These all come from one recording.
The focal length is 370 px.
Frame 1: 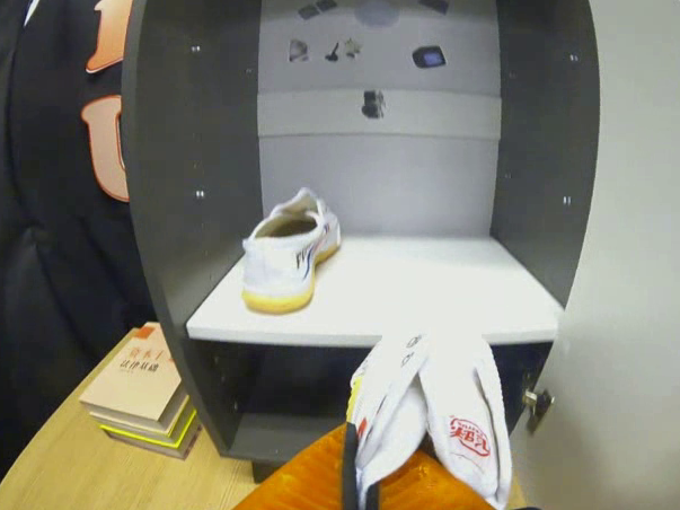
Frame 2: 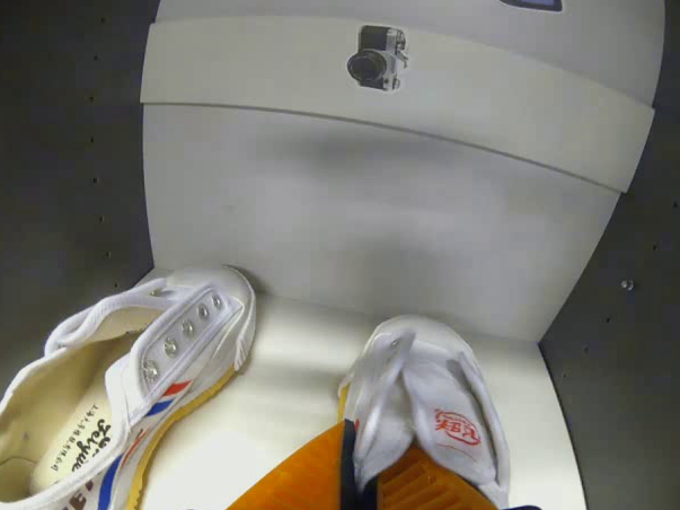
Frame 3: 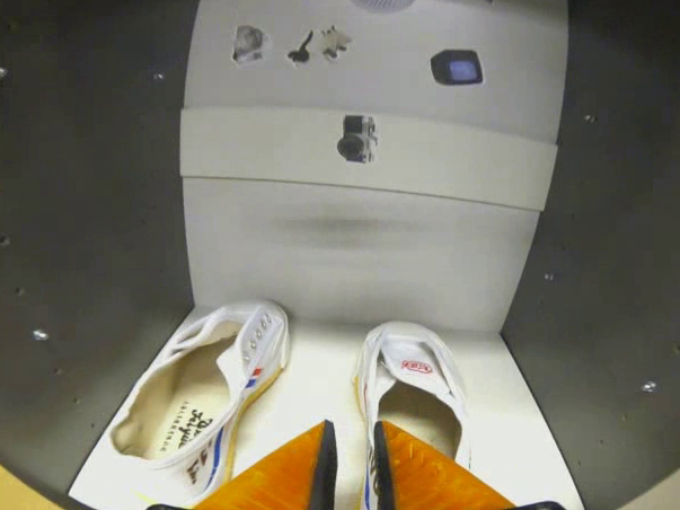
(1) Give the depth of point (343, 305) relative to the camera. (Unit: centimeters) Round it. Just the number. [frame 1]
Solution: 32
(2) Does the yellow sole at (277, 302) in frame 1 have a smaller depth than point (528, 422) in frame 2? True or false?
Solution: False.
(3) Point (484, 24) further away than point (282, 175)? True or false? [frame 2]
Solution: False.
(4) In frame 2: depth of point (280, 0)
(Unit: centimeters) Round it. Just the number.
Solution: 17
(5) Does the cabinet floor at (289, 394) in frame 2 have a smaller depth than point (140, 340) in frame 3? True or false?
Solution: True.
